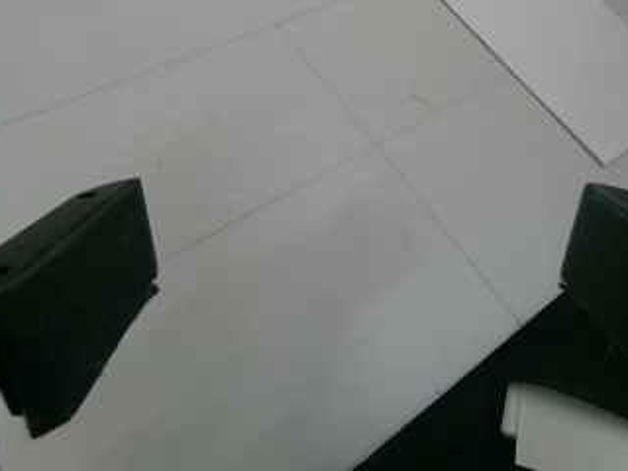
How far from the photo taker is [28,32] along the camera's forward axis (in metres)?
0.214

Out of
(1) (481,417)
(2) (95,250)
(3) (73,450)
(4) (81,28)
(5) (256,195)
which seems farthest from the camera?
(4) (81,28)

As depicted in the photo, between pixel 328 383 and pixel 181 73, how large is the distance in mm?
164

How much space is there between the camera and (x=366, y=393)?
0.165 meters

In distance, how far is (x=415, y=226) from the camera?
0.197 m

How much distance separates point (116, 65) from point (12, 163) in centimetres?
6.7

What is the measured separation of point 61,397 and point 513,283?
180 mm

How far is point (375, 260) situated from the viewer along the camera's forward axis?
0.188 metres

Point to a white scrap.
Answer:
(583, 438)

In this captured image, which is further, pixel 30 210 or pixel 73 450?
pixel 30 210

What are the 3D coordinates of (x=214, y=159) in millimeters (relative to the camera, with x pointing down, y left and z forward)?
(-35, 45, 198)

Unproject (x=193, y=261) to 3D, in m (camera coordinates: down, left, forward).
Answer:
(0.011, 0.050, 0.178)

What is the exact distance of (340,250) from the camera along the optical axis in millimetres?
188

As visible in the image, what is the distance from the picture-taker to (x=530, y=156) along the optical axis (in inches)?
8.69

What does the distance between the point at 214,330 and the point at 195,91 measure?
0.390 feet

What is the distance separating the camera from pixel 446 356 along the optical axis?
175 mm

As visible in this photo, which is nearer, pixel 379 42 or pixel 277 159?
pixel 277 159

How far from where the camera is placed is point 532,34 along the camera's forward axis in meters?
0.257
